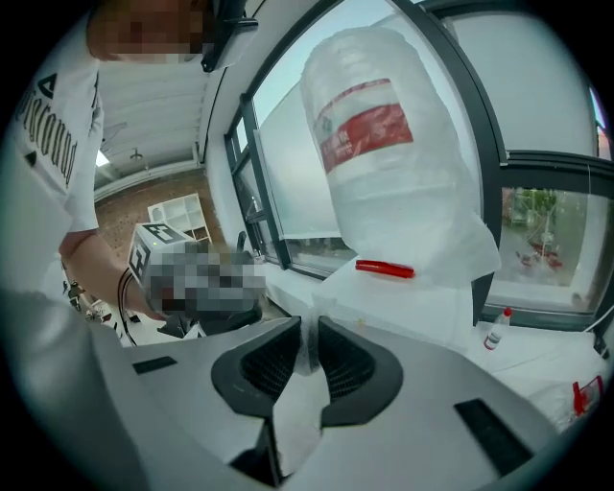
In this image, which is closer: the surface at (210, 223) or the surface at (324, 277)?
The surface at (324, 277)

Estimate the camera's range to the surface at (385, 298).
Roughly 22.0 centimeters

Farther one, the surface at (417, 182) or the surface at (415, 274)?
The surface at (415, 274)

Next: the surface at (222, 128) or the surface at (387, 183), which is closer to the camera?
The surface at (387, 183)

